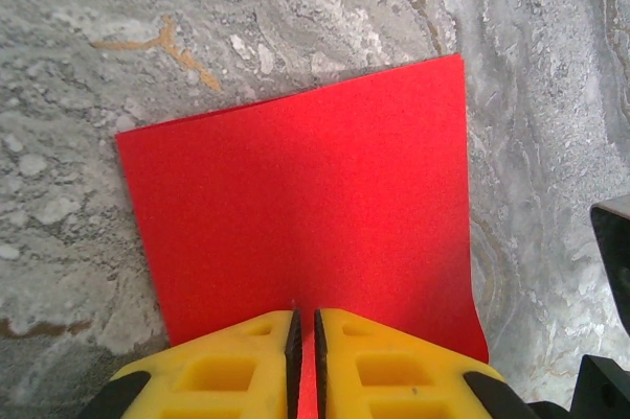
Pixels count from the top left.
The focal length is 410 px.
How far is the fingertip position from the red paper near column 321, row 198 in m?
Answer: Something like 0.031 meters.
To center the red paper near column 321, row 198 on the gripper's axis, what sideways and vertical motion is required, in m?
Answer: Move the gripper 0.003 meters to the right and 0.028 meters up.
